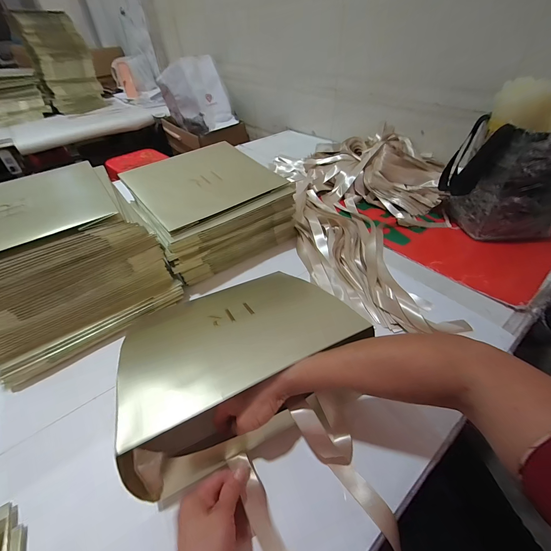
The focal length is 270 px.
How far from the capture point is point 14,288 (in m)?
0.410

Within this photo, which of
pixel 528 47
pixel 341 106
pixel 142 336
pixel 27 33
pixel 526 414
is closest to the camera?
pixel 526 414

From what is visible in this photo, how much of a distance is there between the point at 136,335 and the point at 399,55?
3.690 ft

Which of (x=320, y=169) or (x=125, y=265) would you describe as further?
(x=320, y=169)

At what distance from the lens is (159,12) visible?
1.811m

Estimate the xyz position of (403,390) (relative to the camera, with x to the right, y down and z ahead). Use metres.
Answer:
(0.127, 0.113, 0.265)

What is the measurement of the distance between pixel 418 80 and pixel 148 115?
1558 millimetres

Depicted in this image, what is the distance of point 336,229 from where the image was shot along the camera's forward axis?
0.659 metres

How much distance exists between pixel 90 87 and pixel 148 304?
216.0cm

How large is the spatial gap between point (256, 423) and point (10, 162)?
198.8cm

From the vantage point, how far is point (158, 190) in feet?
1.991

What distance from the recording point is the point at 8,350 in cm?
43.5

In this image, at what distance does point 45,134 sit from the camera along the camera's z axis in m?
1.545

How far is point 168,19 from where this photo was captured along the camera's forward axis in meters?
1.784

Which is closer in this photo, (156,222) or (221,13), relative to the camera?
(156,222)

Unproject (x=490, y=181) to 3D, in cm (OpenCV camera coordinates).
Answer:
(46.6, -20.3, 58.3)

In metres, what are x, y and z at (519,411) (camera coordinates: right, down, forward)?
(0.185, 0.103, 0.204)

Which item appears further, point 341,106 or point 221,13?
point 221,13

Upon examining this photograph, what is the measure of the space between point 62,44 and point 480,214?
2.381 metres

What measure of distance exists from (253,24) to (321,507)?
6.193 ft

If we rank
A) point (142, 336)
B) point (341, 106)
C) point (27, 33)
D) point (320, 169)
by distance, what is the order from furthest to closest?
point (27, 33), point (341, 106), point (320, 169), point (142, 336)

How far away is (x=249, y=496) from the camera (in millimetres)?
310

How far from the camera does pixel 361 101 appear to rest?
104.4 centimetres
